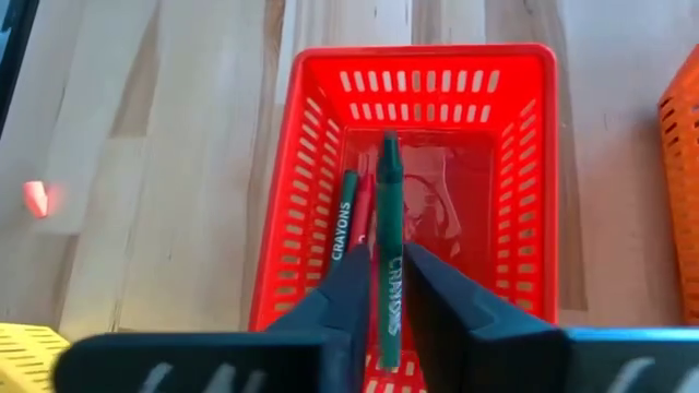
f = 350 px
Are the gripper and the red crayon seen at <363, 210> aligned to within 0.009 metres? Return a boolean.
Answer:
False
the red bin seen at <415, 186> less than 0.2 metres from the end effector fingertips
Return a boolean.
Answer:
True
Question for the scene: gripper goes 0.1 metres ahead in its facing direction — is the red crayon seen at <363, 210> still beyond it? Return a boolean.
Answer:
False
